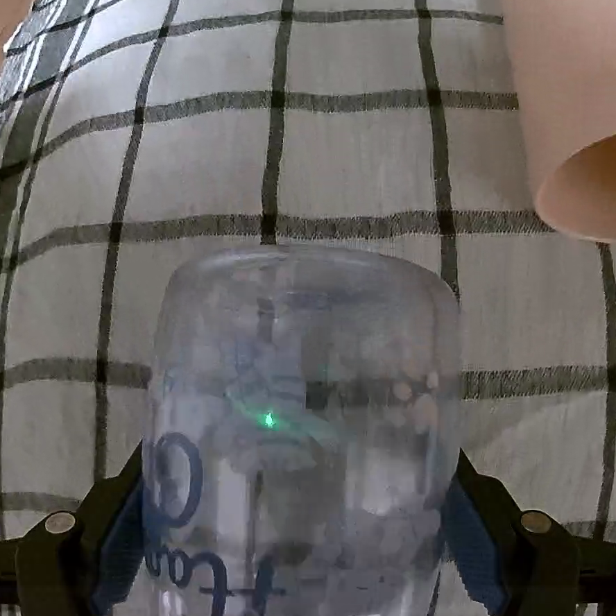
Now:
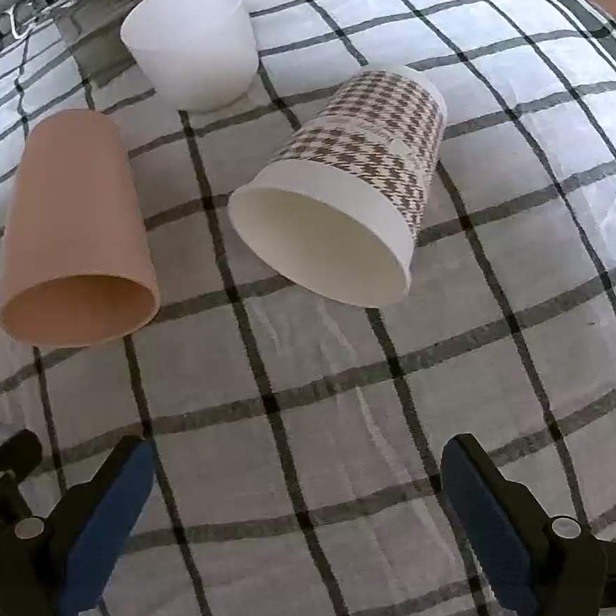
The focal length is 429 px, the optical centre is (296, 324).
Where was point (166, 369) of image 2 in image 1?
out of view
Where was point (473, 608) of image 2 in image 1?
out of view
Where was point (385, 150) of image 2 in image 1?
out of view
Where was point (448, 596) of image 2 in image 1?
out of view
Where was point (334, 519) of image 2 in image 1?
out of view
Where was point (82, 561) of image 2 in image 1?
on the gripper
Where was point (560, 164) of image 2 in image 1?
out of view
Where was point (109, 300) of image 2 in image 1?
[613, 190]
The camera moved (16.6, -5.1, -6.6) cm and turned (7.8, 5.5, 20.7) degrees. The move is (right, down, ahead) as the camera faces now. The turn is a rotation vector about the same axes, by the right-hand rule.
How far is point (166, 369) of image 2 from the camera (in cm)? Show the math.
Same point in image 1: out of view, so can't triangulate
Estimated depth ≈ 19.2 cm
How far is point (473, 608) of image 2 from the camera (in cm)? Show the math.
Same point in image 1: out of view, so can't triangulate
Estimated depth ≈ 14.5 cm
